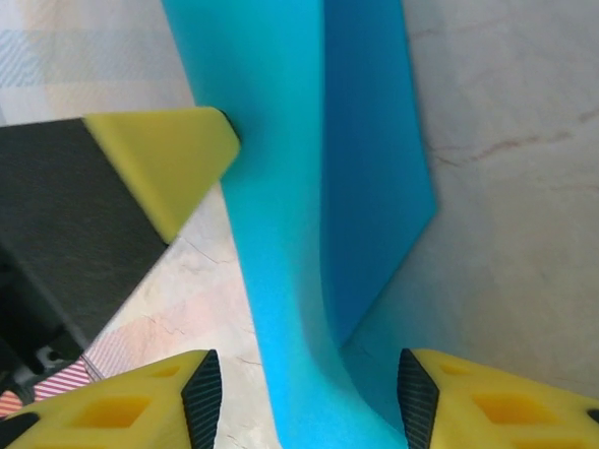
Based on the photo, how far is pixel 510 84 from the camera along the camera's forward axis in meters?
0.071

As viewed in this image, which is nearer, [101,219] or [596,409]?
[596,409]

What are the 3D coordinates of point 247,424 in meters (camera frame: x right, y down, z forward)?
(-0.027, 0.105, 0.211)

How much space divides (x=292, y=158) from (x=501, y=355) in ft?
0.239

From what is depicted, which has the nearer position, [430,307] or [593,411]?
[593,411]

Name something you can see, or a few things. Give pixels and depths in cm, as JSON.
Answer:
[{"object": "paper", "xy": [287, 177], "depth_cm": 12.1}]

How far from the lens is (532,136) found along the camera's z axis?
71 mm

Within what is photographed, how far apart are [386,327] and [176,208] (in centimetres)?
6.6

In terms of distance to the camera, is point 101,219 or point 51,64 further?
point 51,64

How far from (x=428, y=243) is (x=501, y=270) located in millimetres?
17

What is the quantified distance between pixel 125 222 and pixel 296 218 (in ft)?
0.161

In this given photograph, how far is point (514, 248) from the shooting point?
3.11 inches

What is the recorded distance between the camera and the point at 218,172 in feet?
0.374

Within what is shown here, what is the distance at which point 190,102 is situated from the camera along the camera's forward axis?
159 millimetres

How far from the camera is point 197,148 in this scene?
110mm

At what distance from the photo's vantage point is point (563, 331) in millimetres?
76

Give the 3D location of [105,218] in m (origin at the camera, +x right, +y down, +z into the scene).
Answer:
(-0.046, -0.001, 0.094)

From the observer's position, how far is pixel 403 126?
8.7 cm
